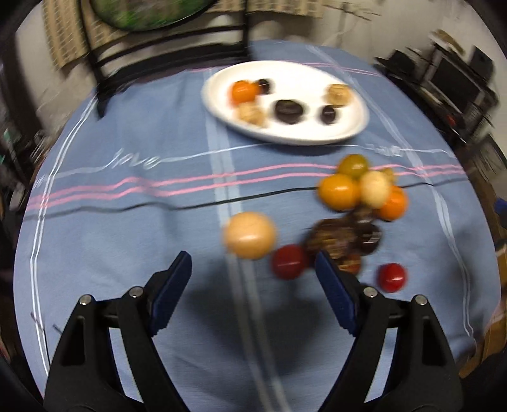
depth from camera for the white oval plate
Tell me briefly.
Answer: 31.8 centimetres from the camera.
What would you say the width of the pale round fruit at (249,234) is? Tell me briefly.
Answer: Best guess: 4.5 centimetres.
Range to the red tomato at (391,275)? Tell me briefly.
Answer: 14.1 centimetres or so.
